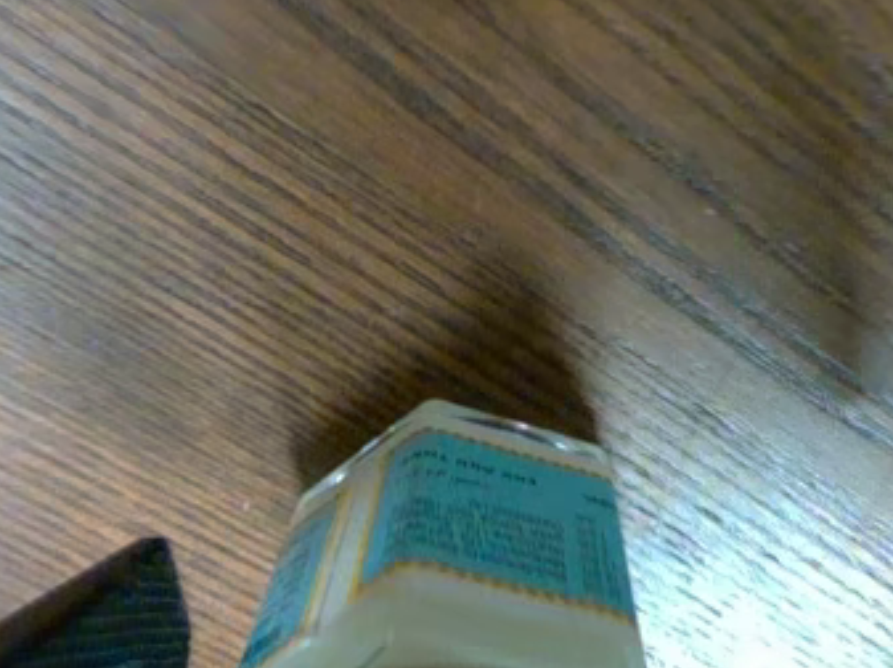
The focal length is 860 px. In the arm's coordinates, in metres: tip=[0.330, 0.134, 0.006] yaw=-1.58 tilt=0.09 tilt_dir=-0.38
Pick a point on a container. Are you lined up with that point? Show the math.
Container: at (443, 632)
Going straight down, the gripper lands at: (555, 486)
Error right in the picture ≈ -0.010 m
Error up in the picture ≈ 0.013 m (measured in the arm's xy plane; from this camera angle, the point appears below the landing spot)
Picture right, in the arm's axes = (cos(yaw), sin(yaw)) = (cos(-1.58), sin(-1.58)) = (-0.009, -1.000)
Picture up, in the arm's axes = (-sin(yaw), cos(yaw)) = (1.000, -0.009)
Move = error right · picture right + error up · picture up = -0.010 · (-0.009, -1.000) + 0.013 · (1.000, -0.009) = (0.013, 0.010) m
Target = tip + move = (0.330, 0.134) + (0.013, 0.010) = (0.343, 0.144) m
Distance to move = √(0.013² + 0.010²) = 0.016 m
Lined up (within 0.02 m)? 0.016 < 0.02, so yes
